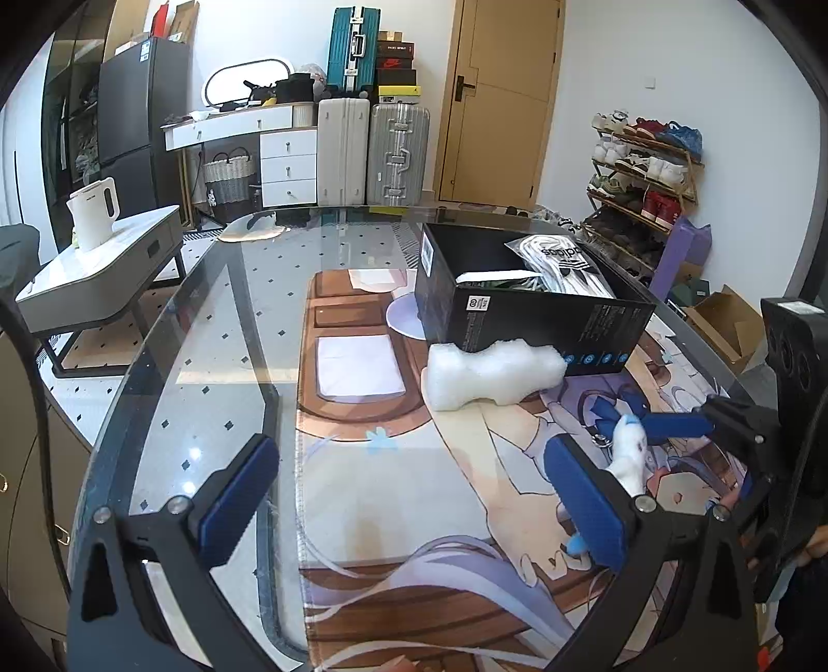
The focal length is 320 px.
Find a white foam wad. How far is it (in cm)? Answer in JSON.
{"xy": [492, 375], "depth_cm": 18.3}
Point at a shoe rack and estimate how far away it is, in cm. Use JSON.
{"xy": [647, 176], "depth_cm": 109.2}
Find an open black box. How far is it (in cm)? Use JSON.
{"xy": [533, 316], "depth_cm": 18.9}
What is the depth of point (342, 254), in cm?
37.7
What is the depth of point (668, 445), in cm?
18.1
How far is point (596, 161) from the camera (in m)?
1.397
